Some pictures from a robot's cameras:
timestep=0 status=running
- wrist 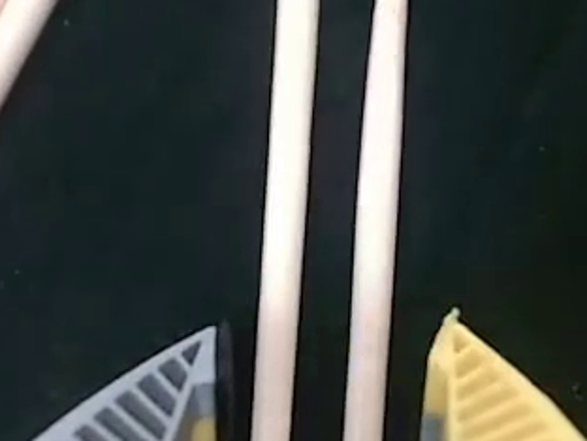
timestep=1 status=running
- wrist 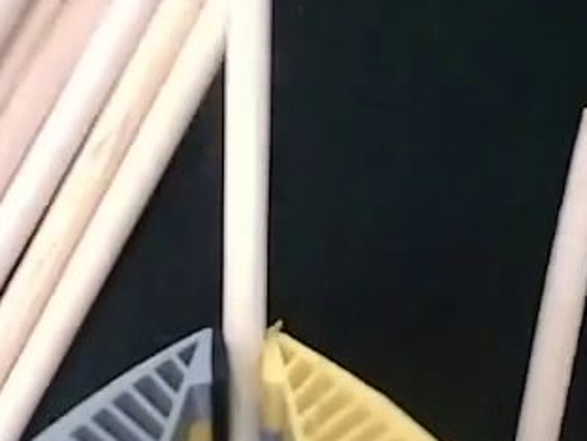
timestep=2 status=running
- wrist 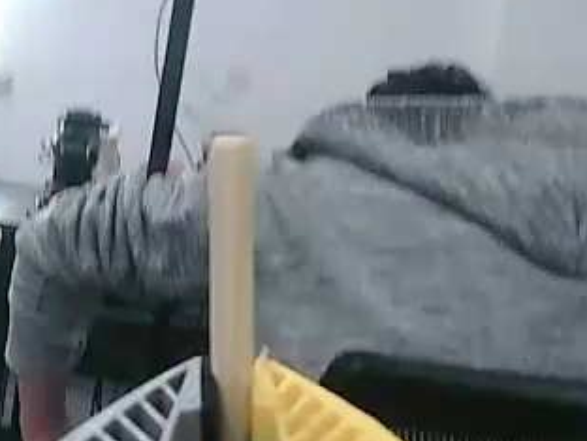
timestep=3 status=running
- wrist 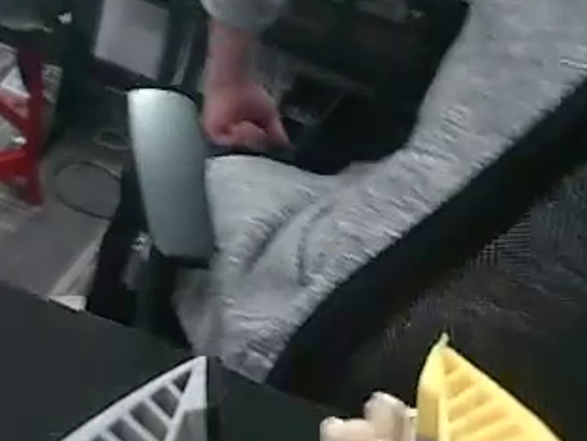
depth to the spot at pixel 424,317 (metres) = 0.515
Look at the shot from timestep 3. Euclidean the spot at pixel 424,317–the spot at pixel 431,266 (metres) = 0.040
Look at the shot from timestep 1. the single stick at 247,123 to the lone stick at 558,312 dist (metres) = 0.058
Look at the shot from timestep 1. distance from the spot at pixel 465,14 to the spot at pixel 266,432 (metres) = 0.070
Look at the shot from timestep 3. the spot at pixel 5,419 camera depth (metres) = 0.368
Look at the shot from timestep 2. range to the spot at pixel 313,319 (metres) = 0.718
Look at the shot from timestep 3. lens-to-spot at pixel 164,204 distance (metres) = 0.678
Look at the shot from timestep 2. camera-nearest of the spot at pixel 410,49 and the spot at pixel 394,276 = spot at pixel 394,276
